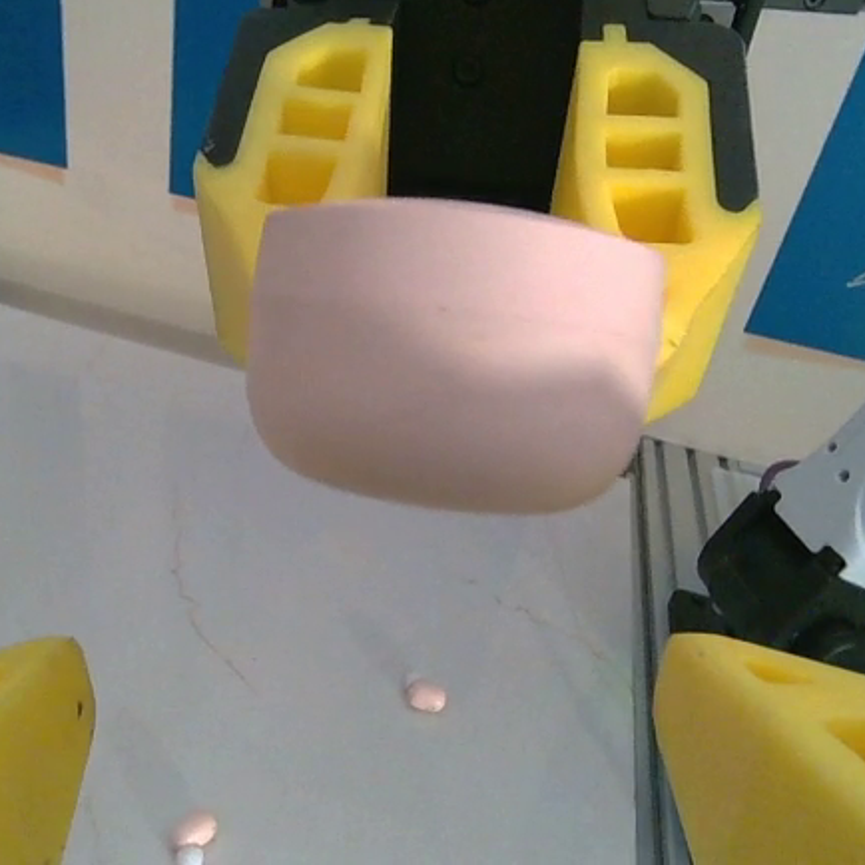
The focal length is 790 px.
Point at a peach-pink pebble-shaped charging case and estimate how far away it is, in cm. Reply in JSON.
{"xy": [455, 351], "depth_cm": 8.0}
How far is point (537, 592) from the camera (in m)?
0.54
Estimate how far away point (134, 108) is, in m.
0.73
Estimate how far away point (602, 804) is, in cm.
41.4
